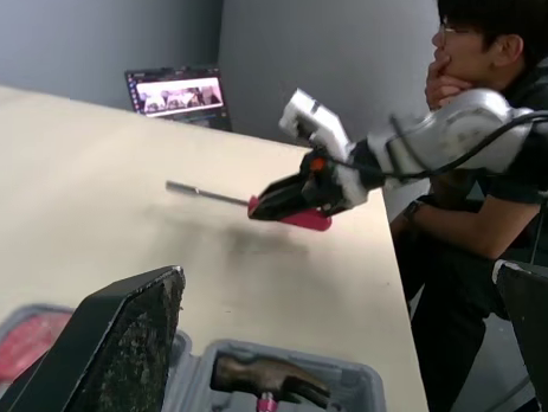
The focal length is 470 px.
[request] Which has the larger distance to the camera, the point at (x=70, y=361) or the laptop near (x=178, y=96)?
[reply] The laptop near (x=178, y=96)
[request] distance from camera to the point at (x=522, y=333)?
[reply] 8.9 centimeters
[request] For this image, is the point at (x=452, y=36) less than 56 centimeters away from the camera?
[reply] No
